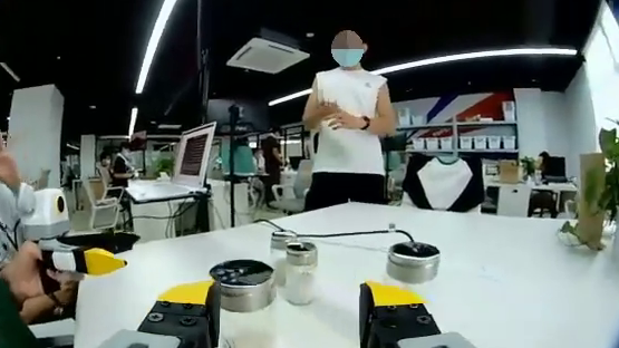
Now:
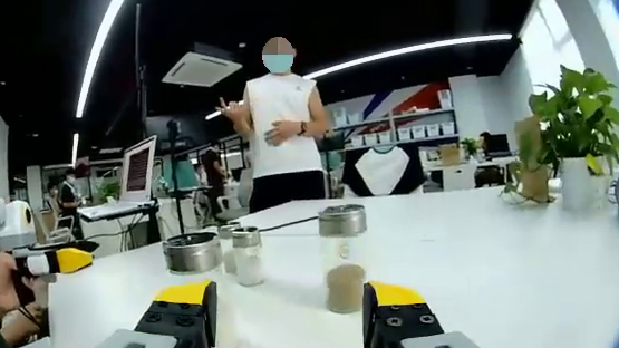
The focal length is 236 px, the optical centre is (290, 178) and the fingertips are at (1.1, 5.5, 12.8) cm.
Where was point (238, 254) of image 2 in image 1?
[290, 270]
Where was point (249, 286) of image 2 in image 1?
[297, 304]
